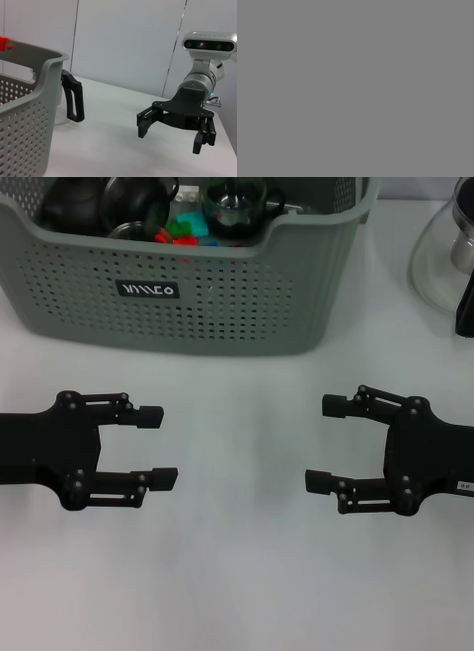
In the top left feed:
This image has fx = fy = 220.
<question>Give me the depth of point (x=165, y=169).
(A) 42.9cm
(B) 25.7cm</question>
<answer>(A)</answer>
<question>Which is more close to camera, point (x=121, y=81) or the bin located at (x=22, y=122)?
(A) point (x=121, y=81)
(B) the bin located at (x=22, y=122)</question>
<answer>(B)</answer>
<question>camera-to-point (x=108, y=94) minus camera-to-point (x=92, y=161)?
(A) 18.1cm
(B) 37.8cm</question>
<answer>(B)</answer>
